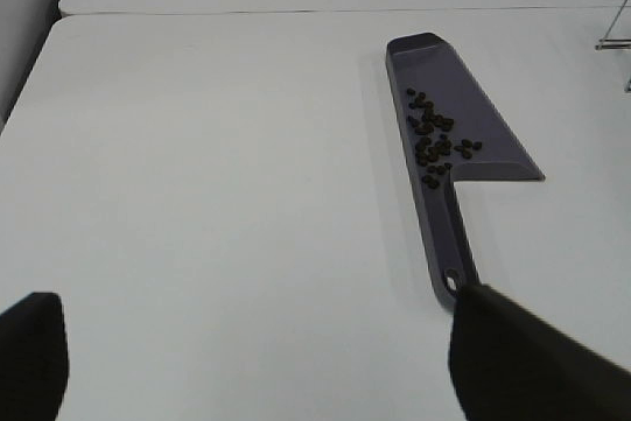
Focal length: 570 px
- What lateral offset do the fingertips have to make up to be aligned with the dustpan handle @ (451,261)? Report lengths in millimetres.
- right: 154 mm
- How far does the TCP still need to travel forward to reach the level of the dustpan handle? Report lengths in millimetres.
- approximately 287 mm
